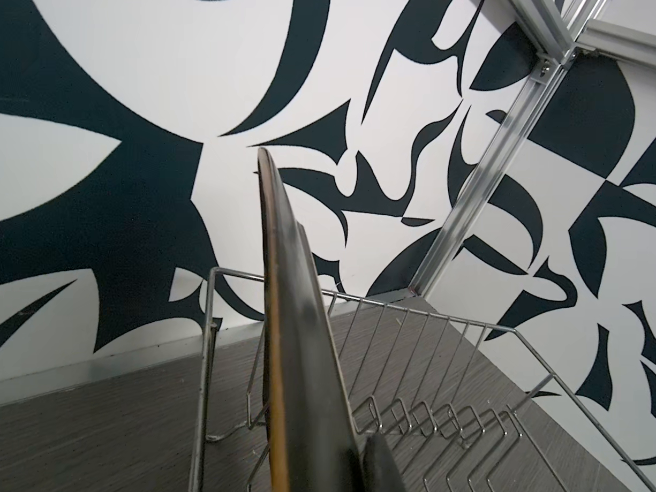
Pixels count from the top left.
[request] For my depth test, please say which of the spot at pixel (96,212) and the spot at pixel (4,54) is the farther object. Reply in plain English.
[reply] The spot at pixel (96,212).
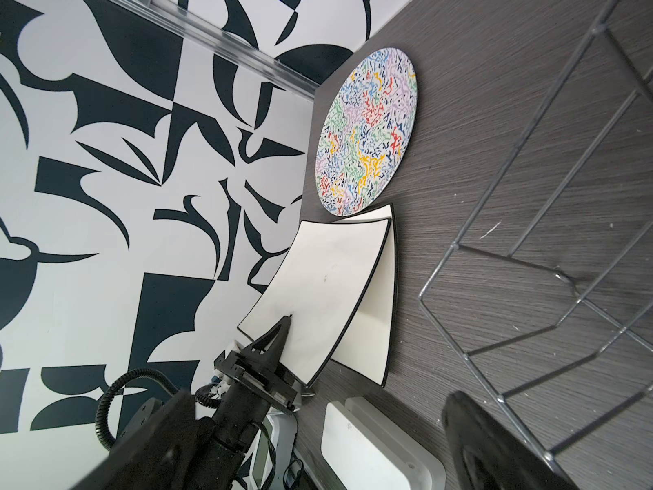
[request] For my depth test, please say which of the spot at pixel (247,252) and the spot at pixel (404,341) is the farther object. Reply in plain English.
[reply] The spot at pixel (247,252).
